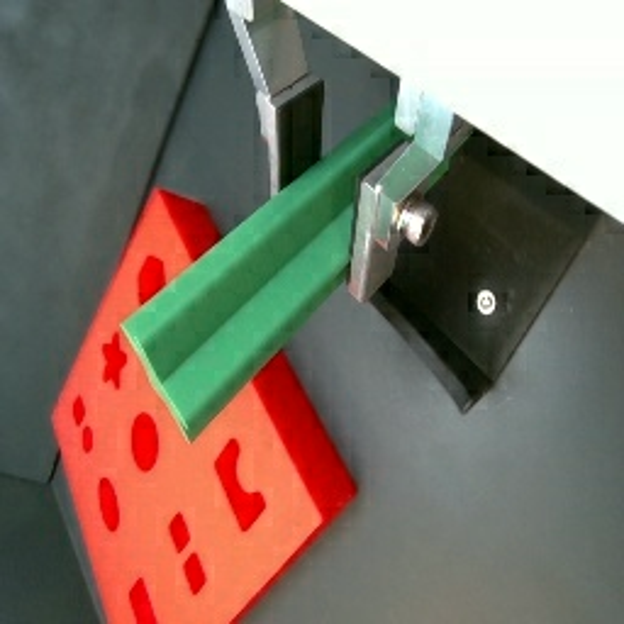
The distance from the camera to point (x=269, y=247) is 13 centimetres.
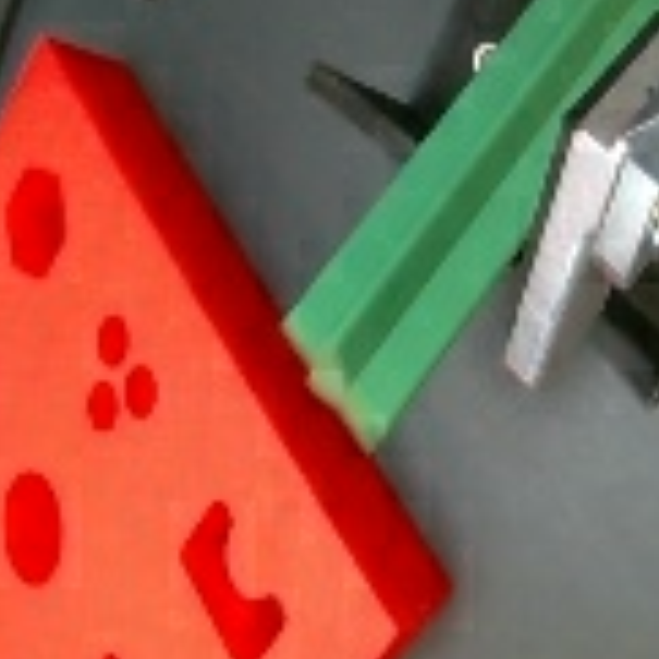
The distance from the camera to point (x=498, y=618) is 31 centimetres.
